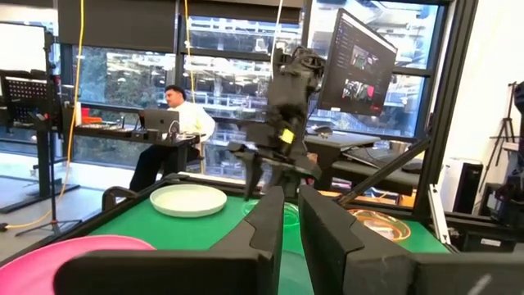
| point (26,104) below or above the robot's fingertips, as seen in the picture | above |
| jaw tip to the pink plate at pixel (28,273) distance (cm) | 42.1 |
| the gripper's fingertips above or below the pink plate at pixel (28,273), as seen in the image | above |
